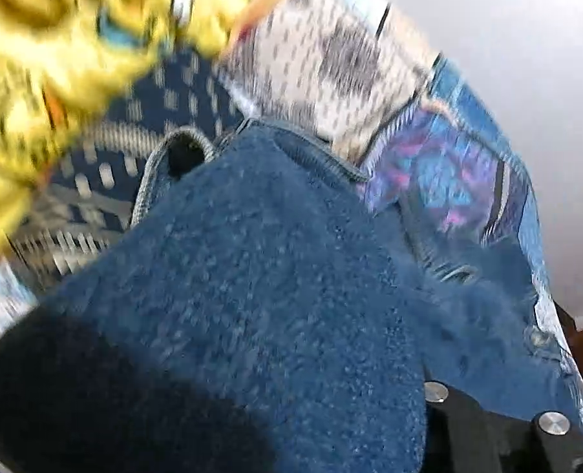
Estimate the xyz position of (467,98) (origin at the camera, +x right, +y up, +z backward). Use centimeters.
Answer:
(32.2, 25.6, -65.2)

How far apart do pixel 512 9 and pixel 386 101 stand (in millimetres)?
1005

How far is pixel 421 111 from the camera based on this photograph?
0.539 m

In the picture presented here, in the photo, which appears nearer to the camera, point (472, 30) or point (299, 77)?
point (299, 77)

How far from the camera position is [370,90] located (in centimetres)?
48.5

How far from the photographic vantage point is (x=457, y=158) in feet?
1.716

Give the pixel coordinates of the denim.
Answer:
[220,317]

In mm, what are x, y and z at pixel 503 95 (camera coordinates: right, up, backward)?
(780, 522, -1258)

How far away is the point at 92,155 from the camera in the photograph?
0.693 ft

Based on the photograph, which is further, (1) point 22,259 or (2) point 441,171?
(2) point 441,171

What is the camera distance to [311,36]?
0.426 meters

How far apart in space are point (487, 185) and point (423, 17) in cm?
95.2

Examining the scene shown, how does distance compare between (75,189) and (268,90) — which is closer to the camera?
(75,189)

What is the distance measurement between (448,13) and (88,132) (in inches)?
51.56

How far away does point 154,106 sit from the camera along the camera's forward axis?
25.5 centimetres

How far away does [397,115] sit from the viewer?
0.519m

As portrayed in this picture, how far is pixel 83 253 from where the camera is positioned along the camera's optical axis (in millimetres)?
185

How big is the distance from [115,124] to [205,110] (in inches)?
3.23
